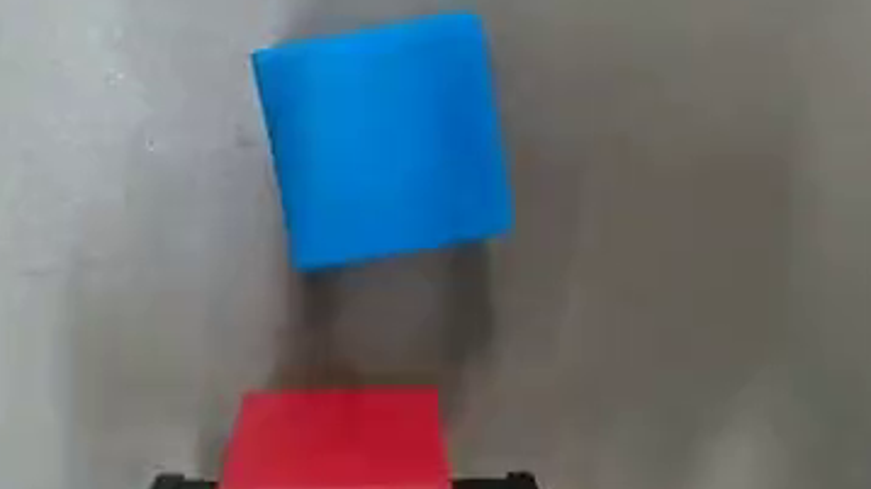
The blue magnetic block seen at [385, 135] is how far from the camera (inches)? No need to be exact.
Somewhere near 6 in.
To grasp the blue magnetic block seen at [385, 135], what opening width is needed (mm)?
Looks like 34 mm.
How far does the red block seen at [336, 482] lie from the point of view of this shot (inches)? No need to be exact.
5 in, roughly.
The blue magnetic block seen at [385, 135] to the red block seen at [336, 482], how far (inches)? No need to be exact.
I get 2 in.
